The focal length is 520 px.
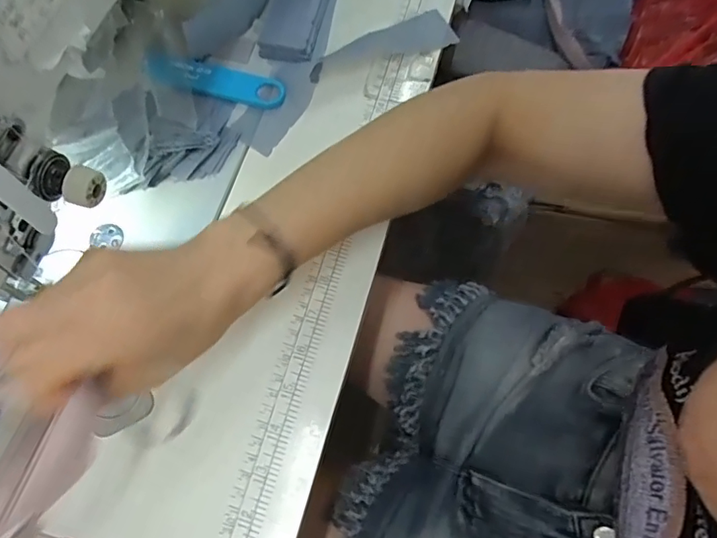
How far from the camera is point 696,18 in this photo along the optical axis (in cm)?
62.9

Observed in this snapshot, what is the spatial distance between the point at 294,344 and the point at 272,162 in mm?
145

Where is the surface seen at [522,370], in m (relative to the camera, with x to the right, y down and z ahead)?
(0.159, 0.099, 0.528)

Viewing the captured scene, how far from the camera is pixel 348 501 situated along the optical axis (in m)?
0.54

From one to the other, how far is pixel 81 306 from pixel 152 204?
0.18 meters

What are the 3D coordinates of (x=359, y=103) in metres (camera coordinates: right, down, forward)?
(0.000, -0.133, 0.417)

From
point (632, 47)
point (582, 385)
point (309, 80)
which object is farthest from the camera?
point (632, 47)

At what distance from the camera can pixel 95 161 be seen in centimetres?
36.0

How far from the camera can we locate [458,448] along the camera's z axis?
52.0 cm

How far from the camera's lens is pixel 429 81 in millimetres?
430

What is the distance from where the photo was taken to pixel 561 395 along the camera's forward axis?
483 mm

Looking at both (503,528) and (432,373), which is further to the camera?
(432,373)

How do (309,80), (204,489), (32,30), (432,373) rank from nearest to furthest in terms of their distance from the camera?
(32,30)
(204,489)
(309,80)
(432,373)

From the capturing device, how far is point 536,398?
1.638ft

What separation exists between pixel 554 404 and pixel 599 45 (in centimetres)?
44.8

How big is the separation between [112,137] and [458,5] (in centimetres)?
40.7

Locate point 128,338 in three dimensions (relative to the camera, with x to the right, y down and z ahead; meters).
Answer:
(-0.106, 0.032, 0.230)

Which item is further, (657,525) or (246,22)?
(246,22)

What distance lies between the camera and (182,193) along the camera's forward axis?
0.39 meters

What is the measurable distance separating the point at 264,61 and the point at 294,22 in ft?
0.14

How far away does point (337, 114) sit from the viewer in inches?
16.20

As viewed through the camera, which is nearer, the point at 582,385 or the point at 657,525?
the point at 657,525

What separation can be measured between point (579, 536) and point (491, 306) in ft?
0.82
